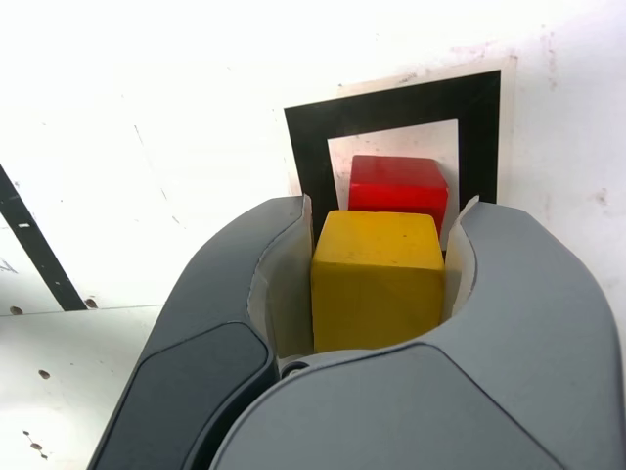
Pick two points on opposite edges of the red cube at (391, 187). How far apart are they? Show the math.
Actual size ≈ 4.1 cm
Opposite edges: (349, 179), (449, 199)
Size in pixels = √((449 - 349)² + (199 - 179)²) = 102 px
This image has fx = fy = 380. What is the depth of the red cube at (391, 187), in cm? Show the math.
Depth = focal length × actual size / size in pixels = 380 × 4.1 / 102 = 15.3 cm
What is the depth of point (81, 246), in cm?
23.9
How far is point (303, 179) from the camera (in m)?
0.199
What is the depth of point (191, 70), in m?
0.179
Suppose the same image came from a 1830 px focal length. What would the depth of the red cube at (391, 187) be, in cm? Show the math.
Depth = focal length × actual size / size in pixels = 1830 × 4.1 / 102 = 73.6 cm
